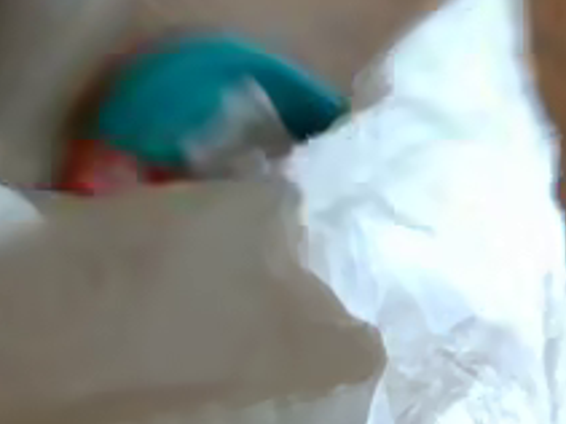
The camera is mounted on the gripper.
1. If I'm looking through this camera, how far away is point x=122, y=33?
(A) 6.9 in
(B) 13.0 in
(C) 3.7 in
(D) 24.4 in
B
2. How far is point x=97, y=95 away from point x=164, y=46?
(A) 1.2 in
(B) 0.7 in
A
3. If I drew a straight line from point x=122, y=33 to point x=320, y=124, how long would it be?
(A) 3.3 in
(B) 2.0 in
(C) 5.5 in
A
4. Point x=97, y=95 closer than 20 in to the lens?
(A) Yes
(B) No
A
